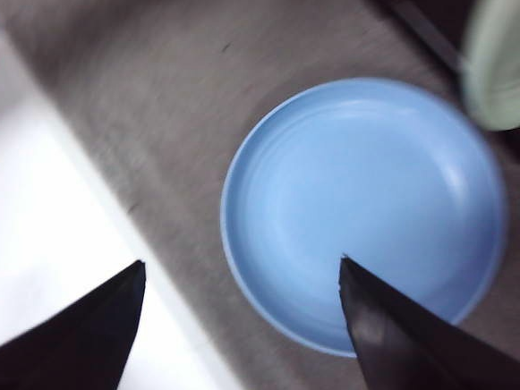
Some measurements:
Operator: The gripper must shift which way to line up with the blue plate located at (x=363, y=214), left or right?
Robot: Right
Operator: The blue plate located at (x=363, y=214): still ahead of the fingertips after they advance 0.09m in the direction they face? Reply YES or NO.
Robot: YES
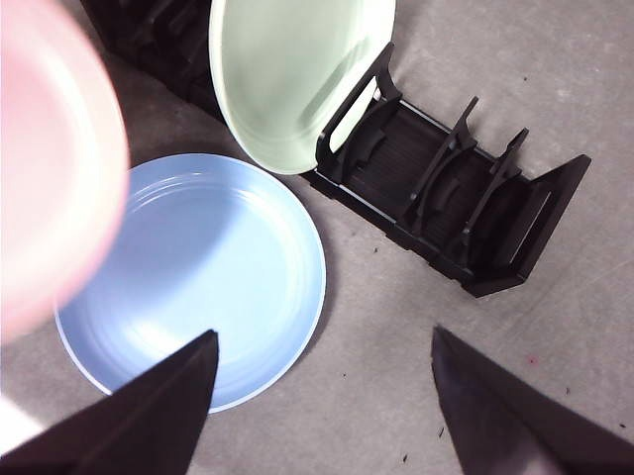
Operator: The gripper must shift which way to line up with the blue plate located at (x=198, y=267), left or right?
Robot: Left
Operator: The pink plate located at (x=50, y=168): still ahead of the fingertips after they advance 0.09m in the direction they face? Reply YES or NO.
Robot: YES
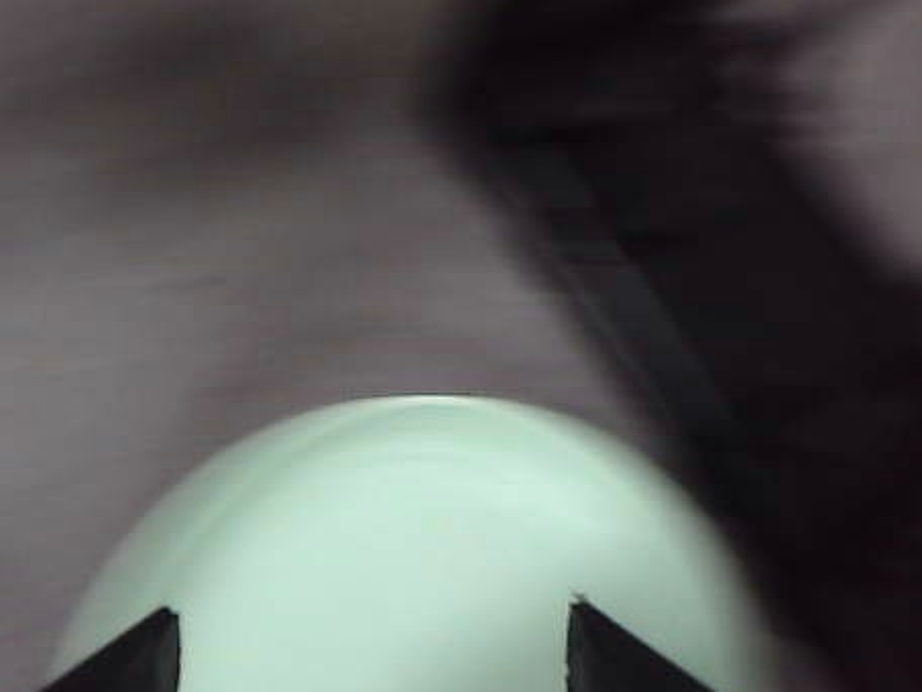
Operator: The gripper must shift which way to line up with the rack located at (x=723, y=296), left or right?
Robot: Right
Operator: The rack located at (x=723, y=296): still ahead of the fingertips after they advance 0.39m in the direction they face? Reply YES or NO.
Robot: NO
